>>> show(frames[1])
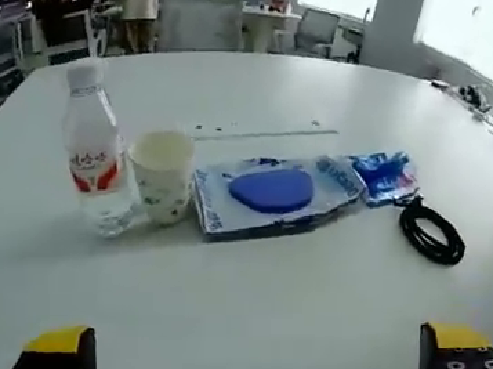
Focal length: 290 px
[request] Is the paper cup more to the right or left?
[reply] Left.
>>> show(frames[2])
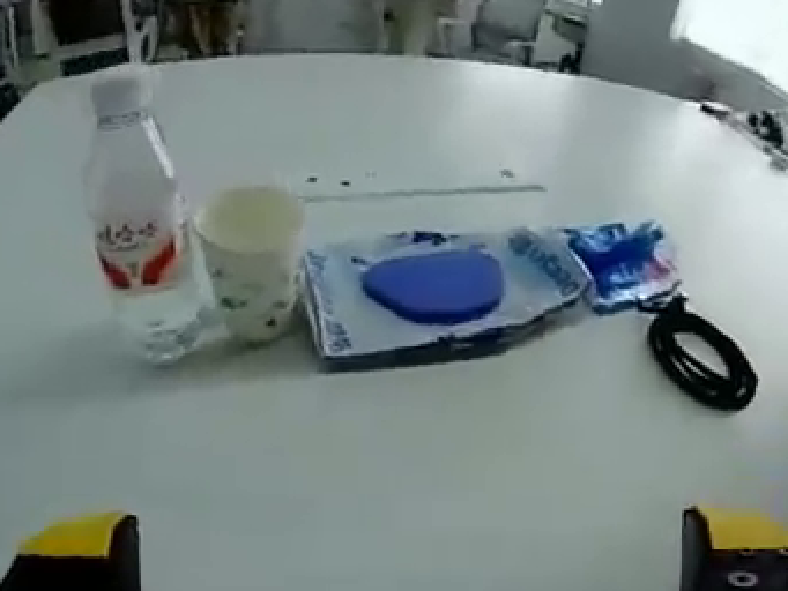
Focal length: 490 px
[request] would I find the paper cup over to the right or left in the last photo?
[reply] Left.
